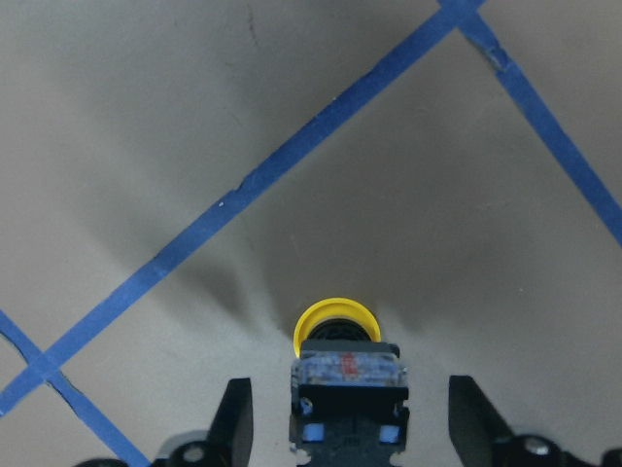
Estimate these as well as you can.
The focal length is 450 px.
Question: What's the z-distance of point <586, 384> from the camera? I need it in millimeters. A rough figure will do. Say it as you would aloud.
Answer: two hundred twelve millimetres

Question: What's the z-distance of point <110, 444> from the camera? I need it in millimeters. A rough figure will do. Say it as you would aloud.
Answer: two hundred eleven millimetres

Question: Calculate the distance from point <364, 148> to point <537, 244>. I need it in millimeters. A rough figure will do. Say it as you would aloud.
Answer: eighty-nine millimetres

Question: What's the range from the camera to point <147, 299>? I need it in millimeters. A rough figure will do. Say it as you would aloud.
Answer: two hundred two millimetres

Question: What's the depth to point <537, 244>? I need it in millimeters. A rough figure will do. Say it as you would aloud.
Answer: two hundred two millimetres

